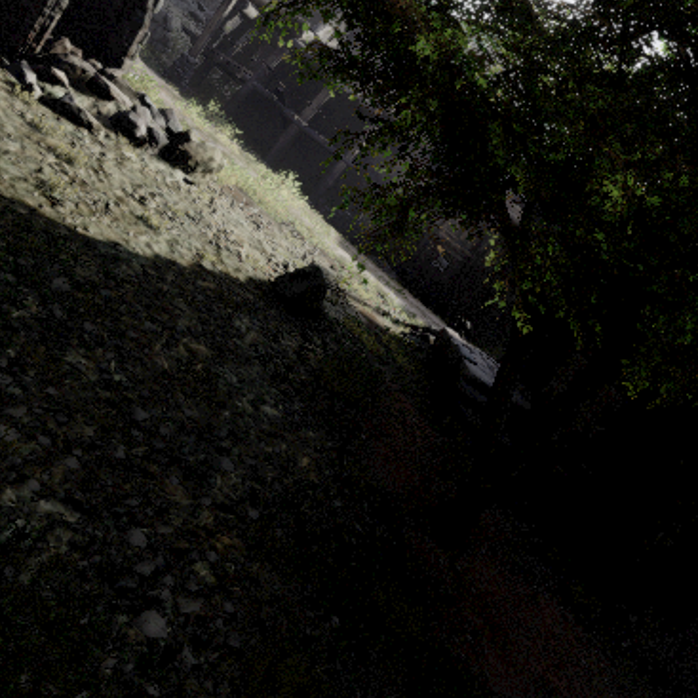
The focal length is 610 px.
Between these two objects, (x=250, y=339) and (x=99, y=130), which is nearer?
(x=250, y=339)

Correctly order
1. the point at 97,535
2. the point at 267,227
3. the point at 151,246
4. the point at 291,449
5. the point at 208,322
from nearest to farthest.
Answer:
the point at 97,535
the point at 291,449
the point at 208,322
the point at 151,246
the point at 267,227

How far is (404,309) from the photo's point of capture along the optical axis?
20.5 meters

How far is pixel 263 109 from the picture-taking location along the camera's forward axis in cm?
2661

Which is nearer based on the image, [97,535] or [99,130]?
[97,535]

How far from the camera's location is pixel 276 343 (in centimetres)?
1074

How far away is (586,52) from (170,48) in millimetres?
27104

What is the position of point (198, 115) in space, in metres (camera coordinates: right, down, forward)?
(-4.62, -7.47, 19.75)

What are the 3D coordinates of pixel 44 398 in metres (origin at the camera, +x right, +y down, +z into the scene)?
(-2.81, 0.43, 6.32)

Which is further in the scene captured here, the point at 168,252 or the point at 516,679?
the point at 168,252

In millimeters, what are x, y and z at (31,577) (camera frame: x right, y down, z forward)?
(-2201, 1597, 4859)

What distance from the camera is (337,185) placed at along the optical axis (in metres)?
27.4

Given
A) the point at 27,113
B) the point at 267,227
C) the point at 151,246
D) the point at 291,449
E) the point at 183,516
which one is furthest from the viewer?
the point at 267,227

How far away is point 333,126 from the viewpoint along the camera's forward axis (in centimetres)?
2671

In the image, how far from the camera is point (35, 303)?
7.35 metres

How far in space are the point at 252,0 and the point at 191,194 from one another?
14251mm

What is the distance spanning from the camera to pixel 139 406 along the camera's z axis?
7.11 meters

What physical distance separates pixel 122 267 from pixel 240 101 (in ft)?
57.6

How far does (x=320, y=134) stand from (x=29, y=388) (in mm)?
21367

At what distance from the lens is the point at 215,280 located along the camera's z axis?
11024mm

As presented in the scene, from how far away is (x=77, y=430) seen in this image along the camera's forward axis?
6251mm

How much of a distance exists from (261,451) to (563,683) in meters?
5.17

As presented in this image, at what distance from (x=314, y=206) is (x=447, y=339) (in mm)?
9910
